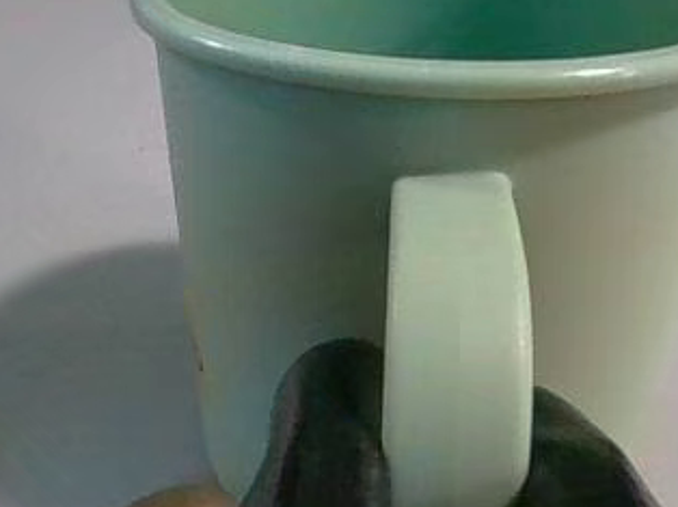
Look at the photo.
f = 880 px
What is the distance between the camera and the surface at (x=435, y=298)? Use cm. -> ~7.5 centimetres
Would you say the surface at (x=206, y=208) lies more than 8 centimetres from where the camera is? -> yes
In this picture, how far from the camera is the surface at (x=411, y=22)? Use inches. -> ~7.1 inches
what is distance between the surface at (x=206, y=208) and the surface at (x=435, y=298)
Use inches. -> ~2.3 inches
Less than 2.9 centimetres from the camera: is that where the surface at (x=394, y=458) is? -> no
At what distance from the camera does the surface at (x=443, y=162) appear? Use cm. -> ~10.0 centimetres
